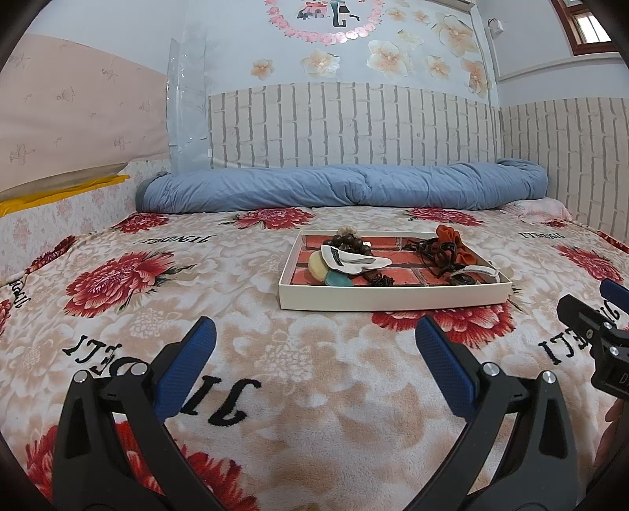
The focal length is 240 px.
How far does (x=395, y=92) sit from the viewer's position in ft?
3.577

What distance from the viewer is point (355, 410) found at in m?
0.161

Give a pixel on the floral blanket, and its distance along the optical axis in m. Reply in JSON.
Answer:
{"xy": [118, 298], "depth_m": 0.291}

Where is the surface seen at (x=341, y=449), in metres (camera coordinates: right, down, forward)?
(0.019, 0.139, 0.127)

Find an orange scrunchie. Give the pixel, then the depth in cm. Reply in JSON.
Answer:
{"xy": [452, 239], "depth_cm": 39.0}

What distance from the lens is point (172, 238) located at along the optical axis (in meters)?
0.584

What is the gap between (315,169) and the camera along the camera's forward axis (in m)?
0.928

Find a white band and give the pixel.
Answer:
(479, 269)

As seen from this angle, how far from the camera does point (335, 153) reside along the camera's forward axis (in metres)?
1.229

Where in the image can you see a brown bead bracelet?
[346,240]

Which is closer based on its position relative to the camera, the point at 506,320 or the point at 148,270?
the point at 506,320

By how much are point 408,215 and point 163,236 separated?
787mm

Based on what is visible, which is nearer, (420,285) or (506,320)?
(506,320)

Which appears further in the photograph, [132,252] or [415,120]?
[415,120]

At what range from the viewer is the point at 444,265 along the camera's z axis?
361 millimetres

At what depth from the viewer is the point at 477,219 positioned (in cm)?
71.5

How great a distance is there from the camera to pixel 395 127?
1167mm

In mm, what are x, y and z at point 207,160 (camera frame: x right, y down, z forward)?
(-606, -509, 1226)

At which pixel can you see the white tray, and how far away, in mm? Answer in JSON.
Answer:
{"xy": [393, 302], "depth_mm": 276}

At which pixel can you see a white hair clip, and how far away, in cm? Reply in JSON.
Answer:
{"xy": [354, 260], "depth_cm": 36.6}

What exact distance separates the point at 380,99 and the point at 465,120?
0.558 m

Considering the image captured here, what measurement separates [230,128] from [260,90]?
273 millimetres

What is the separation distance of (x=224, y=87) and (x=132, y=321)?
134.5 centimetres
